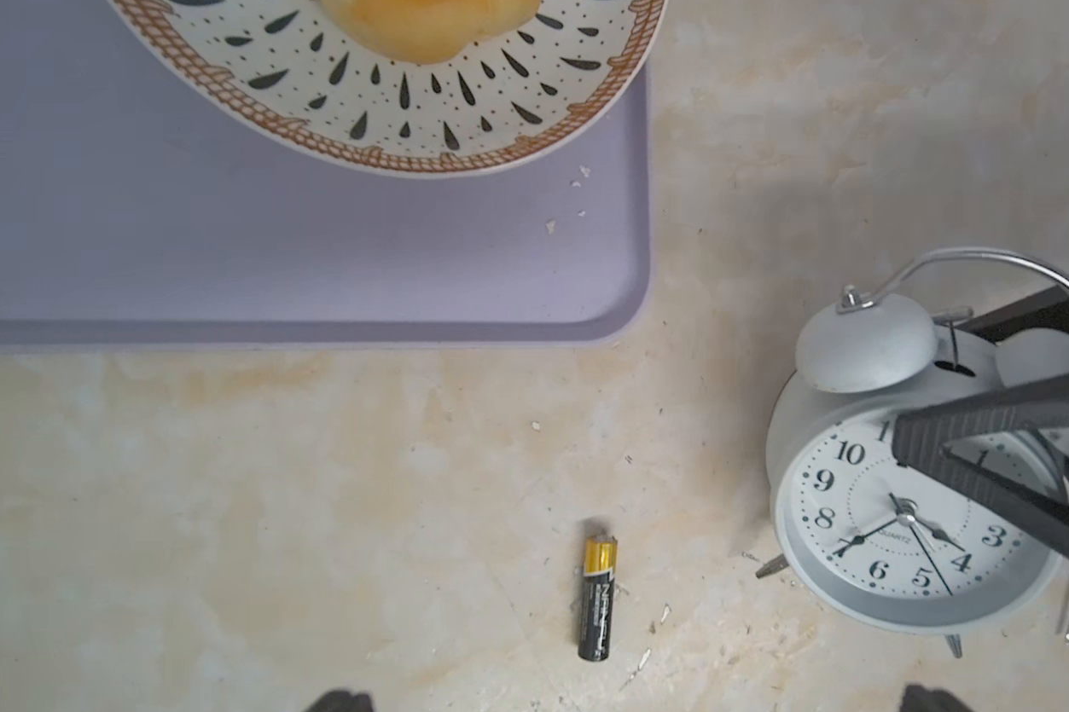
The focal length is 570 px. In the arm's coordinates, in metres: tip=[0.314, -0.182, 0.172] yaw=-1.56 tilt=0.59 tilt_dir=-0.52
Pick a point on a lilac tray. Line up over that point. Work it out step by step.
Lilac tray: at (56, 205)
Going straight down, the gripper lands at: (498, 517)
Gap right in the image ≈ -0.148 m
Gap up in the image ≈ 0.111 m
Image right, in the arm's axes = (cos(yaw), sin(yaw)) = (cos(-1.56), sin(-1.56)) = (0.011, -1.000)
Image up, in the arm's axes = (-sin(yaw), cos(yaw)) = (1.000, 0.011)
Move = gap right × image right + gap up × image up = -0.148 × (0.011, -1.000) + 0.111 × (1.000, 0.011) = (0.109, 0.149) m
New position = tip + move = (0.314, -0.182) + (0.109, 0.149) = (0.423, -0.033) m
Length of the move = √(0.109² + 0.149²) = 0.185 m
Lined up to begin with (within 0.02 m)? 0.185 ≥ 0.02, so no
